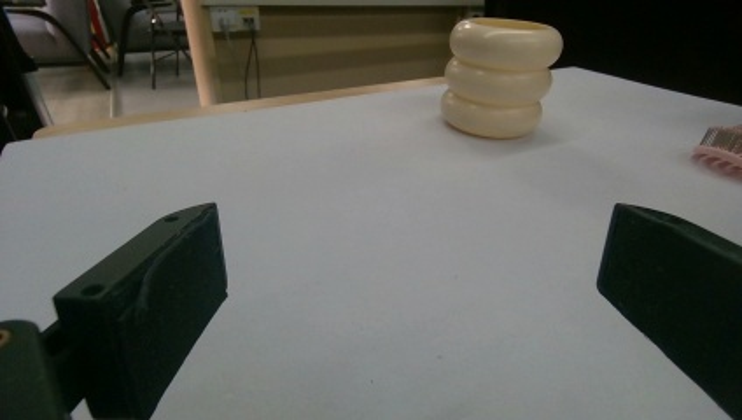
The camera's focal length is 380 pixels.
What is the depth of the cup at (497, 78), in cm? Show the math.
Real span ≈ 10.1 cm
Edge pixels: (445, 70), (550, 86)
Span in pixels = √((550 - 445)² + (86 - 70)²) = 106 px
Distance = focal length × real span / span in pixels = 380 × 10.1 / 106 = 36.2 cm
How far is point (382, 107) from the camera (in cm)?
45.3
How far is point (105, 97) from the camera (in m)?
2.646
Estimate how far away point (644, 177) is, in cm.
32.2
